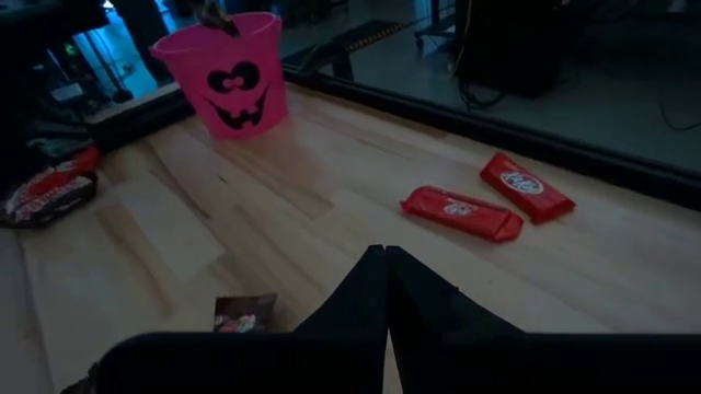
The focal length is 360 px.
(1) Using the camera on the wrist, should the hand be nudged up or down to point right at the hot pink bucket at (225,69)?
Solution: up
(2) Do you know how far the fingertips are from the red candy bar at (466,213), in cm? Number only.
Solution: 18.1
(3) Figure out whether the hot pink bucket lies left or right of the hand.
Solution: left
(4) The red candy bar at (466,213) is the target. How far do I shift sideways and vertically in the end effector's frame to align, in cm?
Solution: 7.5 right, then 5.1 down
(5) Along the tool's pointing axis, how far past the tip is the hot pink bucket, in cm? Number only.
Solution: 32.2
